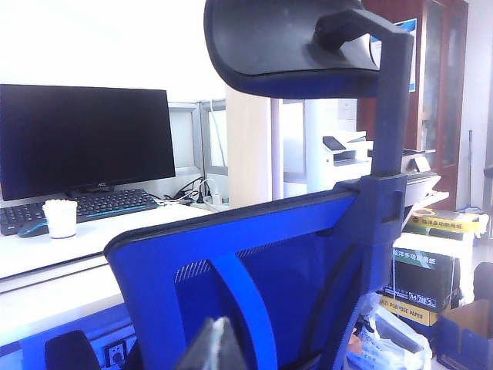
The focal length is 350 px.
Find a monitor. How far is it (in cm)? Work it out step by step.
Position in the image: (85, 136)
Endpoints: (87, 87), (87, 189)
Apparent span = 189 - 87 = 102 px
Actual span: about 32.7 cm
Depth = focal length * actual span / apparent span = 350 * 32.7 / 102 = 112.2 cm
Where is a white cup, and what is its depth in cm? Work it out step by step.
Position in the image: (59, 218)
Endpoints: (60, 200), (60, 238)
Apparent span = 238 - 200 = 38 px
Actual span: about 9.5 cm
Depth = focal length * actual span / apparent span = 350 * 9.5 / 38 = 87.5 cm
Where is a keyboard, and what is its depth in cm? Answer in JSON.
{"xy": [100, 204], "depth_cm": 109.2}
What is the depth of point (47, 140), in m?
1.066
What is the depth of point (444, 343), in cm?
145.2
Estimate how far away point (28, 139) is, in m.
1.038
